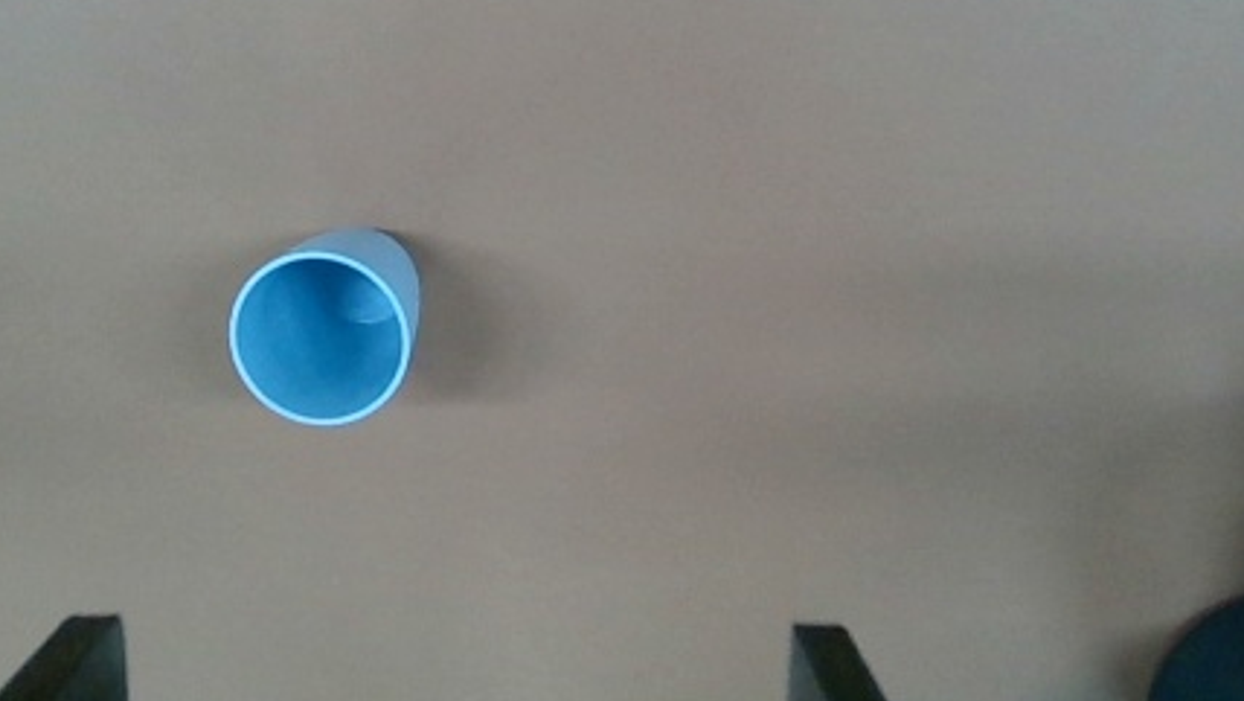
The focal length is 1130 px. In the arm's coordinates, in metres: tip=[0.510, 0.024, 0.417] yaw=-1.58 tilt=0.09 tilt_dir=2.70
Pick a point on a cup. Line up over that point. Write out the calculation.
Cup: pixel (324, 321)
Going straight down, the gripper lands at: (544, 194)
Gap right in the picture ~ -0.111 m
Gap up in the picture ~ -0.061 m
Picture right, in the arm's axes = (cos(yaw), sin(yaw)) = (cos(-1.58), sin(-1.58)) = (-0.009, -1.000)
Picture up, in the arm's axes = (-sin(yaw), cos(yaw)) = (1.000, -0.009)
Move = gap right * picture right + gap up * picture up = -0.111 * (-0.009, -1.000) + (-0.061) * (1.000, -0.009) = (-0.060, 0.112) m
Target = tip + move = (0.510, 0.024) + (-0.060, 0.112) = (0.450, 0.136) m
Distance to move = sqrt((-0.060)**2 + 0.112**2) = 0.127 m
Lined up before moving (within 0.02 m)? 0.127 >= 0.02, so no
